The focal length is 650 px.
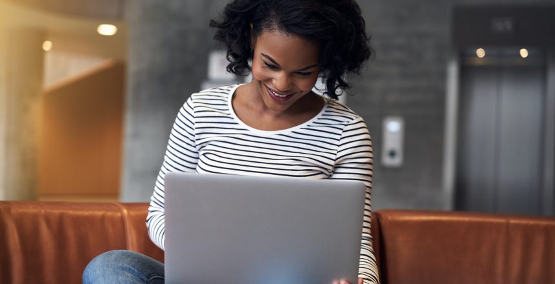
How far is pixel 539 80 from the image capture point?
17.5ft

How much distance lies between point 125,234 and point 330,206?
1.19 meters

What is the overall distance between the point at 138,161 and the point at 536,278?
13.3ft

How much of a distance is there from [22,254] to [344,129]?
4.02ft

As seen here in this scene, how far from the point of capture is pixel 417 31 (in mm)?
5461

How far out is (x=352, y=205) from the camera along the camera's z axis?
137cm

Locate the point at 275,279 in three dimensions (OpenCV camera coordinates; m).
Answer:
(0.00, 0.30, 1.41)

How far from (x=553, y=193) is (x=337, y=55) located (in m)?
4.22

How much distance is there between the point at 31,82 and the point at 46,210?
6.28m

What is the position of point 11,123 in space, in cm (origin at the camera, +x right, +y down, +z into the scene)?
(-324, -22, 788)

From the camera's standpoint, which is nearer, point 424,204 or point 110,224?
point 110,224

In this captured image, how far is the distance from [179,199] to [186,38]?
177 inches

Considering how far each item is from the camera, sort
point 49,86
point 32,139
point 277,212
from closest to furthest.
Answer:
point 277,212
point 32,139
point 49,86

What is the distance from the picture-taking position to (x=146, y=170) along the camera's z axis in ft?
18.8

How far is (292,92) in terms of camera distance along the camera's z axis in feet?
5.82

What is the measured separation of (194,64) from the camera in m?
5.68

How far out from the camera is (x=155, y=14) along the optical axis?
18.8ft

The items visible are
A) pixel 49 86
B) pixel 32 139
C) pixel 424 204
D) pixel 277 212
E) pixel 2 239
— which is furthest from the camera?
pixel 49 86

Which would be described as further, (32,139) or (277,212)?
(32,139)

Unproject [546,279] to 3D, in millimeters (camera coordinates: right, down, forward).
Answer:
(985, 504, 2359)

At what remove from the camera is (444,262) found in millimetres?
2389

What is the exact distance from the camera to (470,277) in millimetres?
2377

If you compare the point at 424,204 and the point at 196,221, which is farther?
the point at 424,204
